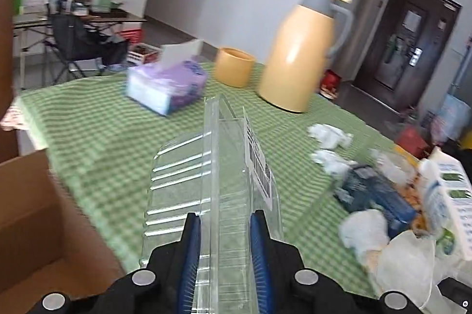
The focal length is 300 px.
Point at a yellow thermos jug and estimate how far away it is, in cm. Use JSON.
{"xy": [300, 52], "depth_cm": 62.7}
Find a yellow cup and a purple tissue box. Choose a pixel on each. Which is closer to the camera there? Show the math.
Yellow cup: pixel (233, 67), depth ≈ 70.1 cm
Purple tissue box: pixel (168, 89), depth ≈ 48.9 cm
Depths: 48.9 < 70.1
Closer to the camera: purple tissue box
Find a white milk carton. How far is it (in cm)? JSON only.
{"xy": [457, 222], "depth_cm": 31.6}
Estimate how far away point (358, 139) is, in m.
0.704
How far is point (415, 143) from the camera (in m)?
2.319
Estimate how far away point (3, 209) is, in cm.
31.2
